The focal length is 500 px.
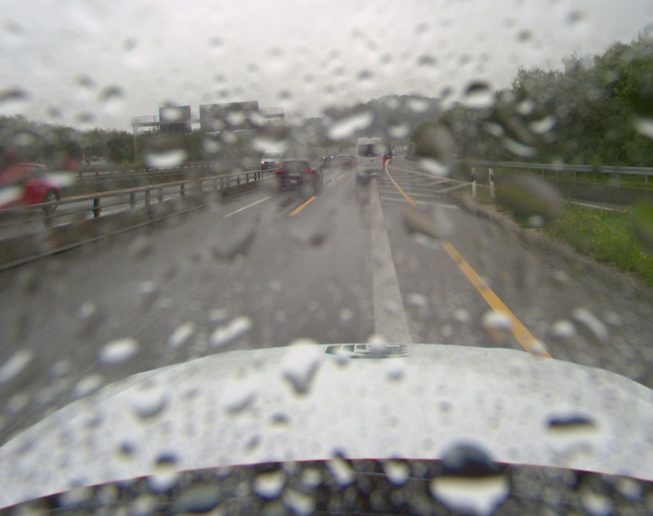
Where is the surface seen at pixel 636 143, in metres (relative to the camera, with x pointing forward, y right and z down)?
(25.34, 16.70, -5.98)

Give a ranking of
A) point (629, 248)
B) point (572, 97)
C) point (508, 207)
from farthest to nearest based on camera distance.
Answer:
point (572, 97) → point (508, 207) → point (629, 248)

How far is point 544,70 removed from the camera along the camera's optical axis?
3823cm

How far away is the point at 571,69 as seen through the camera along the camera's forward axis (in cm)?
3314

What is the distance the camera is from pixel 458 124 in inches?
2178

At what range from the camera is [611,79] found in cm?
2854

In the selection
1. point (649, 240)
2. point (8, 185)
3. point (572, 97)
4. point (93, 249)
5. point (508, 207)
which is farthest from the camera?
point (572, 97)

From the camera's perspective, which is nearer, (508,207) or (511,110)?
(508,207)

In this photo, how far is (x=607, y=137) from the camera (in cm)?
2593

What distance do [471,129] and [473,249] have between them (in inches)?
1982

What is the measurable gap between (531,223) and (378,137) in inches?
873

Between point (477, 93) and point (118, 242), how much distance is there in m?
48.8

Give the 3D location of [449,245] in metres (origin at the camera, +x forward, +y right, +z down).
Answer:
(8.44, 2.08, -0.23)

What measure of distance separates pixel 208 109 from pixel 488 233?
7376 cm

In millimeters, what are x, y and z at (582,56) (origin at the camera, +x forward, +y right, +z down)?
(32486, 18231, -13891)

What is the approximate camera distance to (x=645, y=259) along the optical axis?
6.27 metres

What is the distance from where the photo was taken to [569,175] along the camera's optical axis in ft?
88.8

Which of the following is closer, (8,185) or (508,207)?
(508,207)

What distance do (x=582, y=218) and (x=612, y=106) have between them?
23512 mm

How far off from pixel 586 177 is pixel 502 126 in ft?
69.9

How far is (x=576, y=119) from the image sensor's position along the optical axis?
106 ft

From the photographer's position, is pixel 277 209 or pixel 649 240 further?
pixel 277 209

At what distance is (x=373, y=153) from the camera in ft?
103
